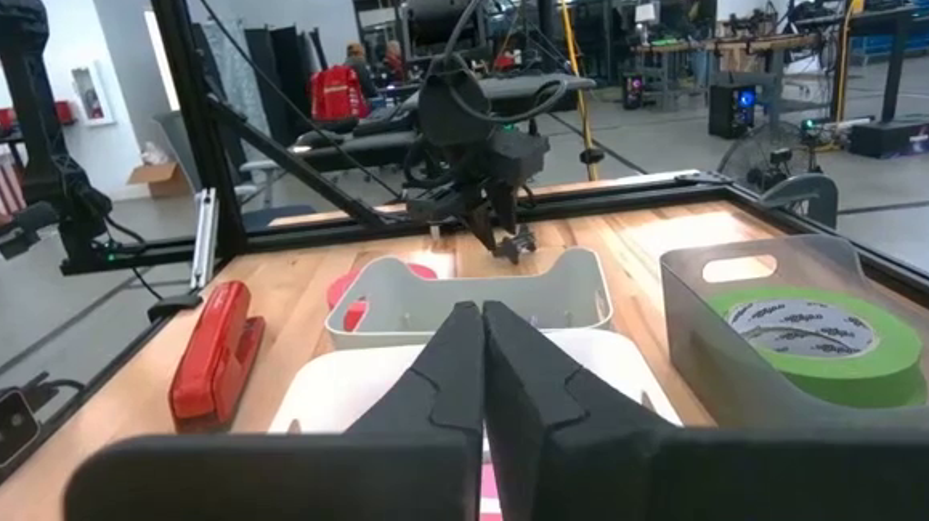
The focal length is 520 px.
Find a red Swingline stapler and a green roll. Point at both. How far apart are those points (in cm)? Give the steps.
Red Swingline stapler: pixel (217, 361), depth ≈ 40.9 cm
Green roll: pixel (801, 323), depth ≈ 33.1 cm
Difference in the image plane ≈ 40.9 cm
Depth difference = 40.9 - 33.1 = 7.8 cm
Straight-line distance = √(difference in the image plane² + depth difference²) = √(40.9² + 7.8²) = 41.6 cm
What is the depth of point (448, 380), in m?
0.07
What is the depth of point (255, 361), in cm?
48.6
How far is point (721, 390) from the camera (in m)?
0.32
